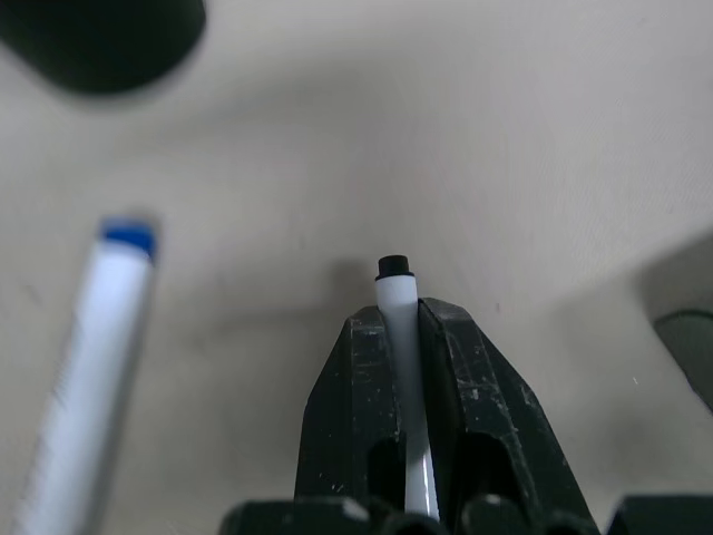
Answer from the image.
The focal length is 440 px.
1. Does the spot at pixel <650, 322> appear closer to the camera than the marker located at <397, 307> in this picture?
no
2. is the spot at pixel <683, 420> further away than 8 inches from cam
no
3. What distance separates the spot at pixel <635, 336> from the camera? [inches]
4.8 inches
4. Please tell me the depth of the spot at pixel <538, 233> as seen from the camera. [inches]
5.1 inches
